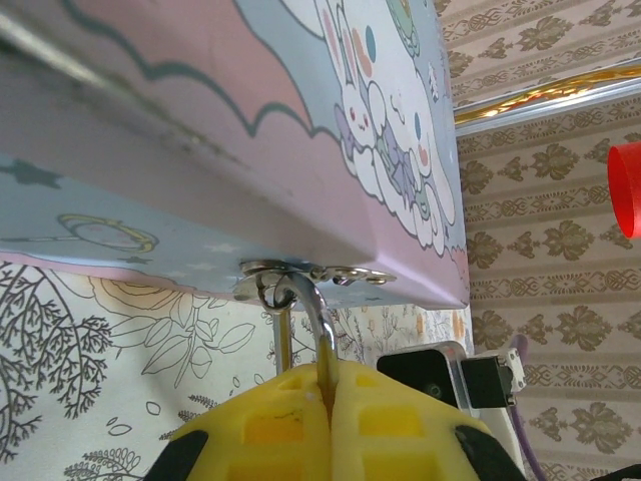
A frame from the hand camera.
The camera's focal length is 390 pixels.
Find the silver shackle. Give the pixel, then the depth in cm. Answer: x=318, y=312, 7.9 cm
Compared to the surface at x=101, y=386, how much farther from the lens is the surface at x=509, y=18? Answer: 44.8 cm
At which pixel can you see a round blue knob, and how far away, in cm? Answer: no round blue knob in view
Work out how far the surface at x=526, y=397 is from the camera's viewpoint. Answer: 61.2 cm
